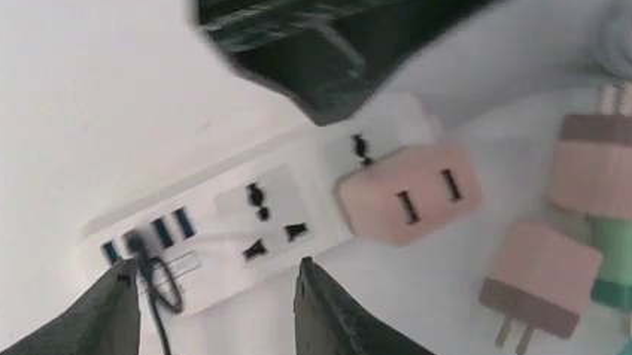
Input: If someone blew on the pink plug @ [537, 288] from the side facing away from the middle of the photo, which way would it drift in the image, right or left?
Output: left
Input: Which way, rightward or leftward in the camera's view, must the pink plug be slid to knock into the white power strip?
Output: leftward
Input: Cropping in from just one edge, from which edge, bottom or top, would the pink plug survive longer than the white power strip?
Output: top
